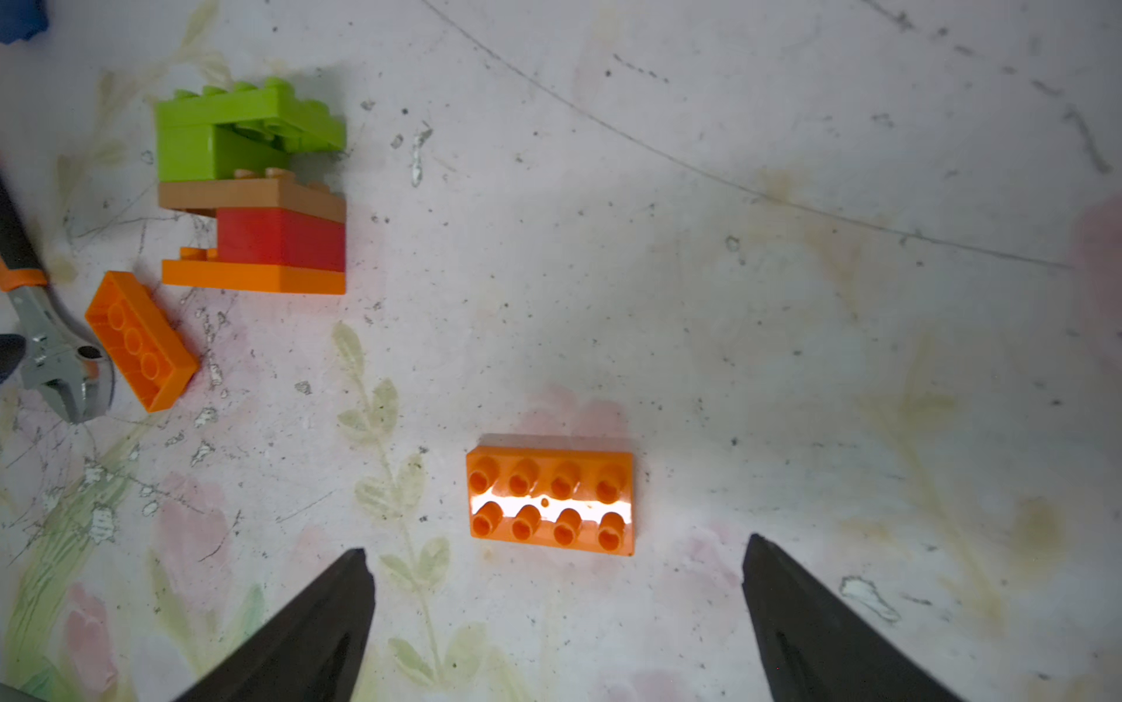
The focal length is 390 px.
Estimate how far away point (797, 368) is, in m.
0.127
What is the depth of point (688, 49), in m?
0.129
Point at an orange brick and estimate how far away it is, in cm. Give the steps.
Pixel: (543, 498)
Edge pixels: (468, 497), (633, 504)
Apparent span = √((633 − 468)² + (504 − 497)²) = 165 px
Physical span ≈ 6.2 cm
Distance = focal length × physical span ÷ apparent span = 390 × 6.2 ÷ 165 = 14.7 cm
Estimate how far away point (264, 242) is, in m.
0.145
